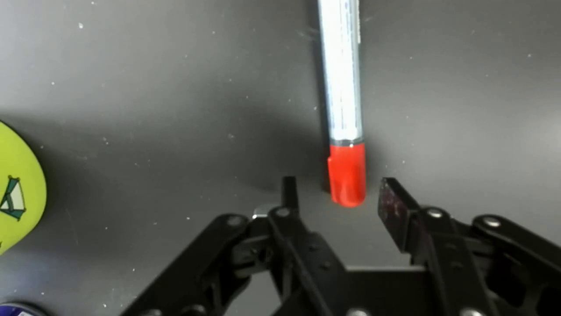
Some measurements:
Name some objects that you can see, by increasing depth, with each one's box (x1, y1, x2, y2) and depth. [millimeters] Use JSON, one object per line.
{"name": "red capped marker", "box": [319, 0, 366, 207], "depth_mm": 151}
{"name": "yellow-green round lid", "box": [0, 122, 46, 255], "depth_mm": 164}

